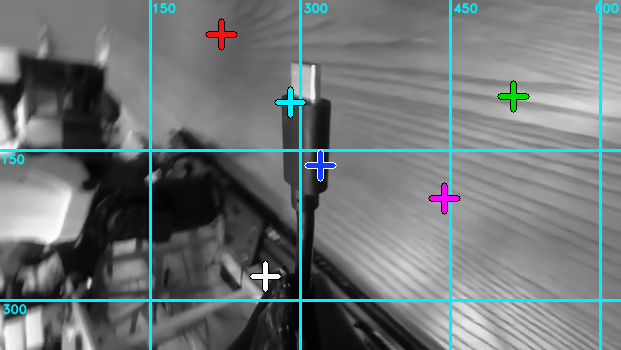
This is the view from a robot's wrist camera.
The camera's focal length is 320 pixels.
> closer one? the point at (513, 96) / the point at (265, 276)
the point at (513, 96)
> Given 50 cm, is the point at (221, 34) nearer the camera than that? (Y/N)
Y
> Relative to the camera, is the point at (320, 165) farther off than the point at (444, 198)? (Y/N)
N
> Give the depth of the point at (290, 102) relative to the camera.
8.1 cm
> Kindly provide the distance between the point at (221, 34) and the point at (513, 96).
33.2 cm
